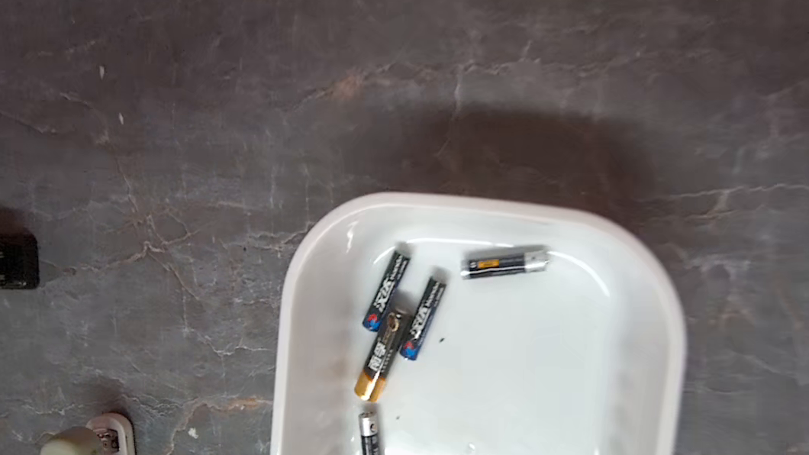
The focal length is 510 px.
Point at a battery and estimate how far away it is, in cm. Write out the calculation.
Position in the image: (394, 272)
Edges: (369, 330), (404, 251)
Apparent size = √((404 − 369)² + (330 − 251)²) = 86 px
Physical size ≈ 4.3 cm
Distance from the camera = focal length × physical size ÷ apparent size = 510 × 4.3 ÷ 86 = 25.5 cm
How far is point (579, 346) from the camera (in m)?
0.259
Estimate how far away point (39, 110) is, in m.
0.319
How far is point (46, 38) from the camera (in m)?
0.314
